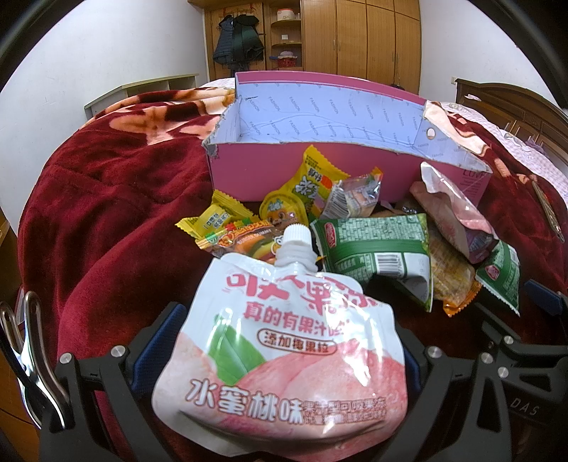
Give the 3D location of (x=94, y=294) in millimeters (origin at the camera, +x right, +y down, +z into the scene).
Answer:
(-116, 33, 102)

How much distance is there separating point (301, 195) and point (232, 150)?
55mm

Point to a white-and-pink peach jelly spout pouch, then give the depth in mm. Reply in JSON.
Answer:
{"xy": [284, 341], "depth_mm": 63}

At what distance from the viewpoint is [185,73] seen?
6.266 ft

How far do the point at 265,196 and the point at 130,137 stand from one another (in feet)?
0.89

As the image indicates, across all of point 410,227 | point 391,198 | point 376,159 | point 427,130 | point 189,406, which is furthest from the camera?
point 427,130

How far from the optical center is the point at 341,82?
21.8 cm

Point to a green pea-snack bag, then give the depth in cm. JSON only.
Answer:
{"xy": [376, 249], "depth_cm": 10.1}

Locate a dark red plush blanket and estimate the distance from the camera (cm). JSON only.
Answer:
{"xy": [106, 213], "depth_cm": 16.0}

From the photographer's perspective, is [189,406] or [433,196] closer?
[189,406]

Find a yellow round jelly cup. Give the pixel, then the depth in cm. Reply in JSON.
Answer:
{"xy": [284, 207], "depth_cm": 13.9}

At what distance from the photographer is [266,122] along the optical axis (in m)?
0.26

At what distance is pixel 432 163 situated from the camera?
13.0 centimetres

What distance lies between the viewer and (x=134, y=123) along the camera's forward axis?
26.8cm

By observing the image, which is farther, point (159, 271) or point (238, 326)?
point (159, 271)

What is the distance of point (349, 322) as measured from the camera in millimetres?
69

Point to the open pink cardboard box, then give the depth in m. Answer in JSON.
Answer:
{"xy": [245, 174], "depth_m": 0.148}

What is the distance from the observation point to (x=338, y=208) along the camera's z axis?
0.410 ft

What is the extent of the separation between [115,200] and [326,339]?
0.22m

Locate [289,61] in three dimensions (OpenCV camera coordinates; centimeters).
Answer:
(20.1, -242.6, 215.2)

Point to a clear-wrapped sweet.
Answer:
(355, 195)

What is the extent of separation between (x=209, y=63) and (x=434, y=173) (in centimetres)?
367.8

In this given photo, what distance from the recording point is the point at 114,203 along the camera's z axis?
0.17m
